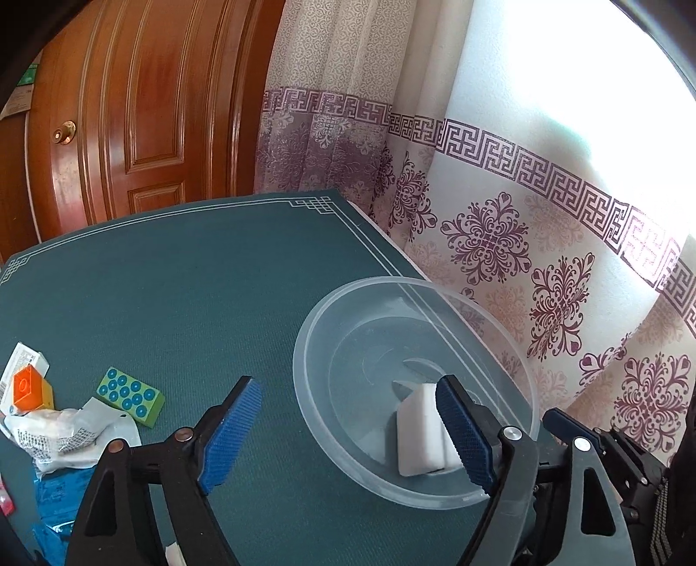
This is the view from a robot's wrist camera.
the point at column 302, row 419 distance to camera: 0.187 m
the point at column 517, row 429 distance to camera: 0.070 m
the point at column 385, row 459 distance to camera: 0.174 m
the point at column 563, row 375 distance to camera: 0.196 m
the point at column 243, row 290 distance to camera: 0.273 m
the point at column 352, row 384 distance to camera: 0.218 m
